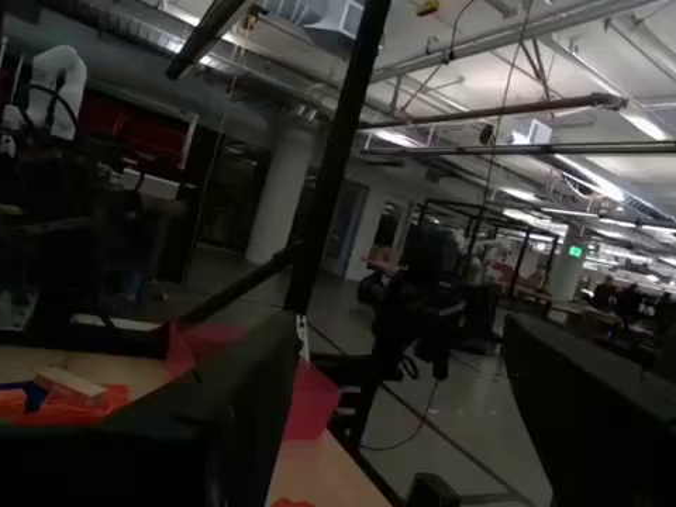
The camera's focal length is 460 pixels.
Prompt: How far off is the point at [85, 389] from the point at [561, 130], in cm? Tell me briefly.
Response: The actual distance between the point at [561, 130] and the point at [85, 389] is close to 476.0cm.

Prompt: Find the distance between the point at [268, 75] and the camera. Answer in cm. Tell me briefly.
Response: The camera sees the point at [268, 75] at a depth of 505.3cm.

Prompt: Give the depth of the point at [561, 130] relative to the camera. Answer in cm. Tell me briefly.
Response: The point at [561, 130] is at a depth of 434.1cm.

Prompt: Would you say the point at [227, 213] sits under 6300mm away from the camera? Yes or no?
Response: yes

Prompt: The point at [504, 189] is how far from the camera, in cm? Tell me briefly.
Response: Seen from the camera, the point at [504, 189] lies at a depth of 464.8cm.

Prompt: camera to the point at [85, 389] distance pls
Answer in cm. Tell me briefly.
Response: Looking through the camera, the point at [85, 389] is about 49.7cm away.

